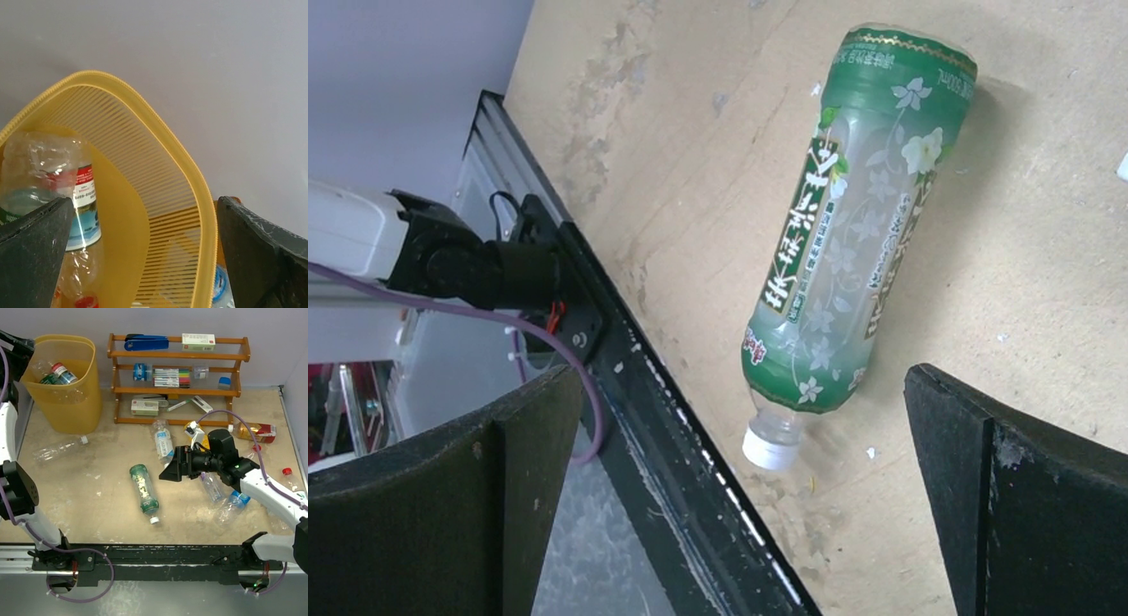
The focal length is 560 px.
**Question:** Kindly provide the distance between the white cap at pixel column 772, row 446 and the surface at column 634, row 149. (in m)
**Answer:** Somewhere around 0.284 metres.

**Question:** depth from camera for the white cap at pixel column 772, row 446
(in m)
**Answer:** Approximately 0.291 metres.

**Question:** Which is nearest the camera out of the surface at column 634, row 149 and the surface at column 517, row 335?
**Answer:** The surface at column 634, row 149.

